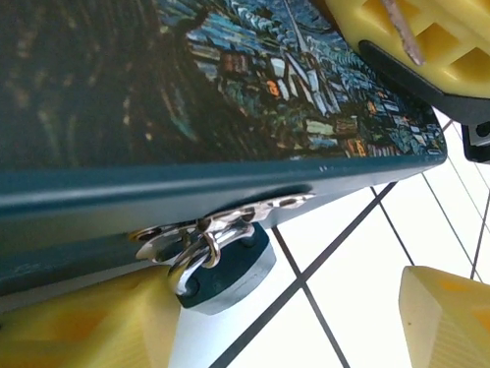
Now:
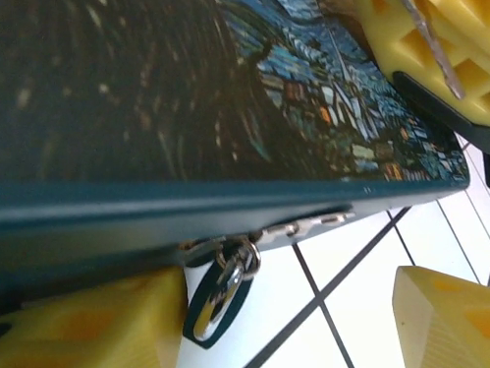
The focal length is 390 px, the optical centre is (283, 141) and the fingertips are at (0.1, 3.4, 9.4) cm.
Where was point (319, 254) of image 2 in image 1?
[301, 235]
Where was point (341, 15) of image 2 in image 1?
out of view
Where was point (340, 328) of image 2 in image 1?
[323, 309]
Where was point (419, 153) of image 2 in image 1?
[389, 128]
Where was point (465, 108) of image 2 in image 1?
[436, 77]
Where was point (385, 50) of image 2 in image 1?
[348, 18]
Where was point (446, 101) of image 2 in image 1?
[415, 71]
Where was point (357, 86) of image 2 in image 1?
[316, 57]
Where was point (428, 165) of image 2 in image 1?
[399, 140]
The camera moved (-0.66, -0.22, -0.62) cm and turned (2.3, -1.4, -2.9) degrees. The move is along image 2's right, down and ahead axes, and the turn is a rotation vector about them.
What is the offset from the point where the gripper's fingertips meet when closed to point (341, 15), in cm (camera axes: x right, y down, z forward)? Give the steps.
Same point in image 1: out of view, so can't triangulate
Estimated depth ≈ 9.4 cm
Right of the camera = (x − centre x) × depth ÷ focal length = (341 − 283) × 9.4 ÷ 390 = 1.4 cm
Down from the camera = (y − centre y) × depth ÷ focal length = (15 − 141) × 9.4 ÷ 390 = -3.0 cm
From the fingertips = (right, down, depth) − fingertips = (1.4, -3.0, 9.4) − (0.1, 3.4, 9.4) = (1.3, -6.4, 0.0) cm
If I closed now, would that point be between the fingertips? no
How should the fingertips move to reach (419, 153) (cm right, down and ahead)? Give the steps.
Same point in image 1: (389, 128)
Lens distortion: small
With the camera's turn undone = (389, 128) rotated by (-2.3, 1.4, 2.9) degrees = (399, 149)
Shift in x = 399 − 419 = -20 px
Pixels from centre = 399 − 283 = 116 px
Depth = (focal length × move right − pixels from centre × move ahead) ÷ shift = (390 × (-0.66) − 116 × (-0.62)) ÷ (-20) = (-257.4 − (-71.92)) ÷ (-20) = -185.48 ÷ (-20) = 9.3 cm
Right of the camera = (x − centre x) × depth ÷ focal length = (419 − 283) × 9.3 ÷ 390 = 3.2 cm
Down from the camera = (y − centre y) × depth ÷ focal length = (153 − 141) × 9.3 ÷ 390 = 0.3 cm
From the fingertips = (right, down, depth) − fingertips = (3.2, 0.3, 9.3) − (0.1, 3.4, 9.4) = (3.1, -3.1, -0.1) cm
If I closed now, would that point be between the fingertips? no
